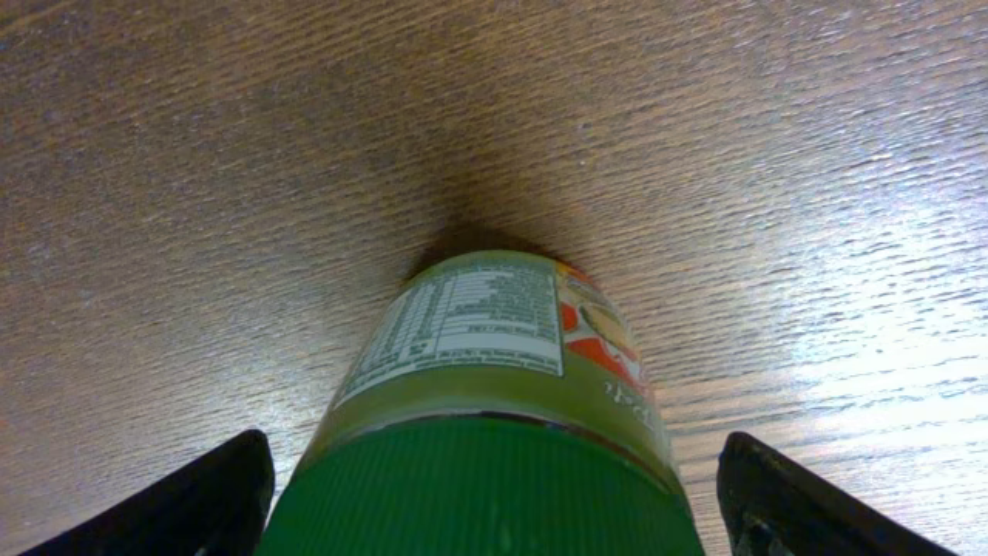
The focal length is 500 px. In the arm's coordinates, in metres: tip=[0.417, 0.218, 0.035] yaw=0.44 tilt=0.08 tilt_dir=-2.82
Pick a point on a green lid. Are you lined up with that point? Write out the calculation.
Green lid: pixel (465, 485)
Spot straight below the gripper: (502, 344)
Error right in the picture ≈ 0.000 m
Error up in the picture ≈ 0.025 m, ignoring height (the point only appears below the landing spot because of the viewpoint)
Picture right, in the arm's axes = (cos(yaw), sin(yaw)) = (cos(0.44), sin(0.44)) = (0.905, 0.426)
Picture up, in the arm's axes = (-sin(yaw), cos(yaw)) = (-0.426, 0.905)
Move = error right · picture right + error up · picture up = 0.000 · (0.905, 0.426) + 0.025 · (-0.426, 0.905) = (-0.011, 0.023) m
Goal = tip + move = (0.417, 0.218) + (-0.011, 0.023) = (0.406, 0.241) m
Length of the move = √((-0.011)² + 0.023²) = 0.025 m
Lined up (within 0.02 m)? 0.025 ≥ 0.02, so no
